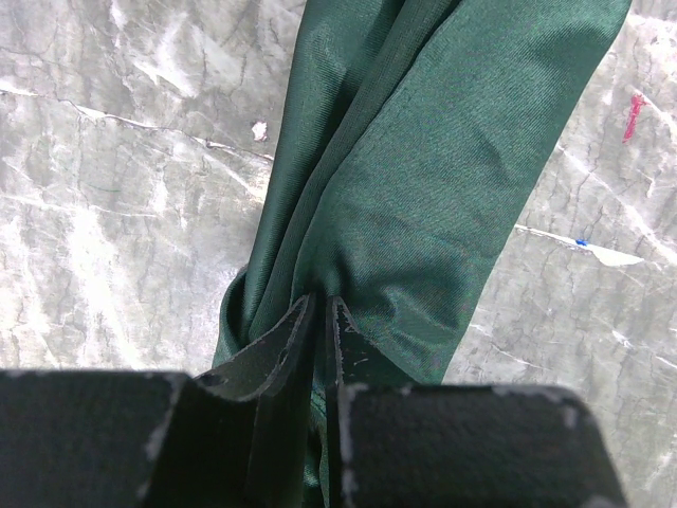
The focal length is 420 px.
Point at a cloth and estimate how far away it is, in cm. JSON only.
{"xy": [428, 108], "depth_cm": 13.1}
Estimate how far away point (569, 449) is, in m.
0.03
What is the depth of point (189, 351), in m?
0.16
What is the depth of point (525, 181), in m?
0.14
